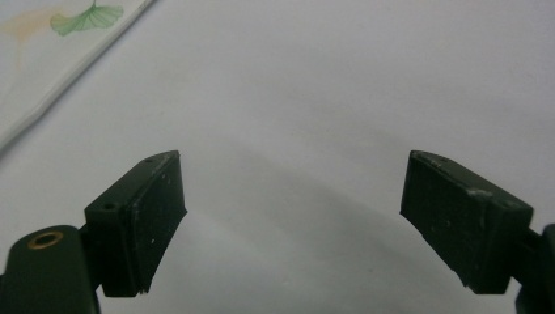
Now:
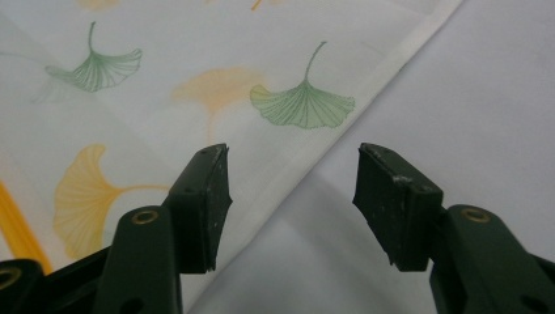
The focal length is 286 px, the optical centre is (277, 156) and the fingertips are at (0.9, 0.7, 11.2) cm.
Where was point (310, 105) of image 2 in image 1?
[88, 17]
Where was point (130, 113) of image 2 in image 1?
out of view
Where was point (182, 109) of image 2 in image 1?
out of view
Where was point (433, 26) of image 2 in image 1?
out of view
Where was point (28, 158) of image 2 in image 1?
out of view
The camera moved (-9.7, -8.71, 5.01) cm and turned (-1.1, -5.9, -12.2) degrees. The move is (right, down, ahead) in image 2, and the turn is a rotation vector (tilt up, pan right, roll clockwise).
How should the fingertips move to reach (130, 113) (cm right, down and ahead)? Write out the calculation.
Match in image 1: out of view, so can't triangulate
Depth by eye: about 16.4 cm
Right of the camera = (x - centre x) * depth / focal length = (130 - 277) * 16.4 / 286 = -8.4 cm
Down from the camera = (y - centre y) * depth / focal length = (113 - 156) * 16.4 / 286 = -2.5 cm
Offset = (right, down, depth) - fingertips = (-8.4, -2.5, 16.4) - (0.9, 0.7, 11.2) = (-9.3, -3.2, 5.2) cm
Would the fingertips close on that exact spot? no
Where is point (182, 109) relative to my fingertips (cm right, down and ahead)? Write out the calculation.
Match in image 1: out of view, so can't triangulate
Depth by eye: about 16.3 cm
Right of the camera = (x - centre x) * depth / focal length = (182 - 277) * 16.3 / 286 = -5.4 cm
Down from the camera = (y - centre y) * depth / focal length = (109 - 156) * 16.3 / 286 = -2.7 cm
Offset = (right, down, depth) - fingertips = (-5.4, -2.7, 16.3) - (0.9, 0.7, 11.2) = (-6.3, -3.4, 5.1) cm
Would the fingertips close on that exact spot? no
